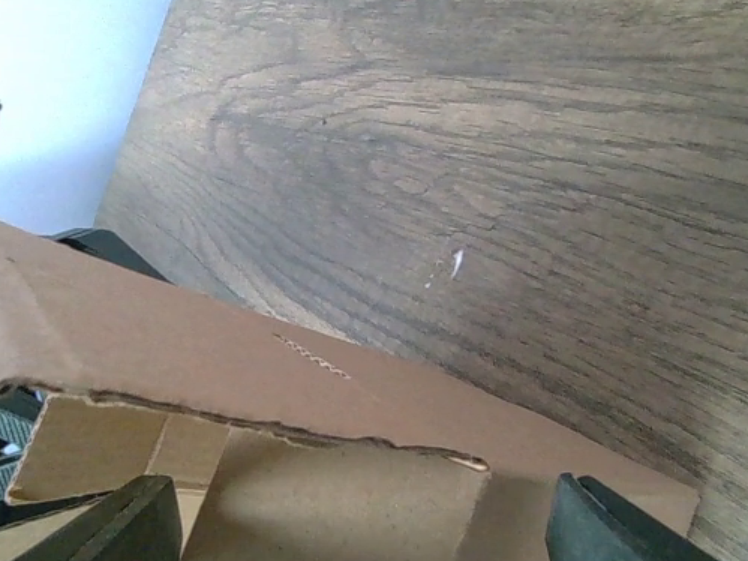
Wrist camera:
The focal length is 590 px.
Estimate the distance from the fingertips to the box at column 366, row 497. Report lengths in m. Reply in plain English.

About 0.004 m from the box at column 366, row 497.

